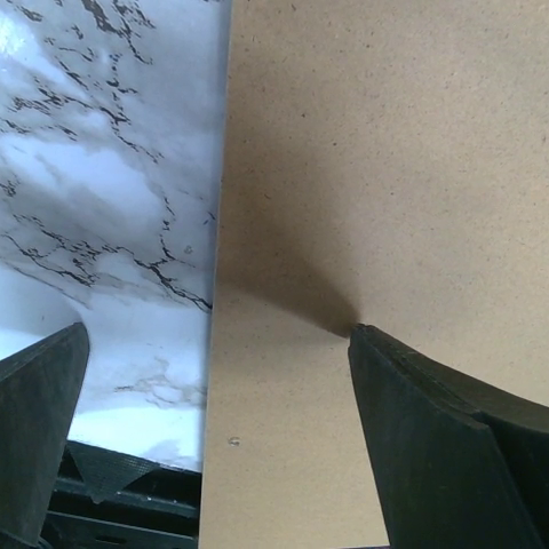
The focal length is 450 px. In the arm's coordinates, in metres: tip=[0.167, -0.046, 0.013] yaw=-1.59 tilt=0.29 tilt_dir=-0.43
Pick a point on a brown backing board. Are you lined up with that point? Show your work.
Brown backing board: at (414, 177)
Going straight down, the gripper lands at: (220, 328)
Gap right in the image ≈ 0.055 m
Gap up in the image ≈ 0.053 m
Image right, in the arm's axes = (cos(yaw), sin(yaw)) = (cos(-1.59), sin(-1.59)) = (-0.019, -1.000)
Image up, in the arm's axes = (-sin(yaw), cos(yaw)) = (1.000, -0.019)
Move = gap right × image right + gap up × image up = 0.055 × (-0.019, -1.000) + 0.053 × (1.000, -0.019) = (0.052, -0.056) m
Goal = tip + move = (0.167, -0.046) + (0.052, -0.056) = (0.219, -0.102) m
Length of the move = √(0.052² + (-0.056)²) = 0.076 m
Lined up (within 0.02 m)? 0.076 ≥ 0.02, so no
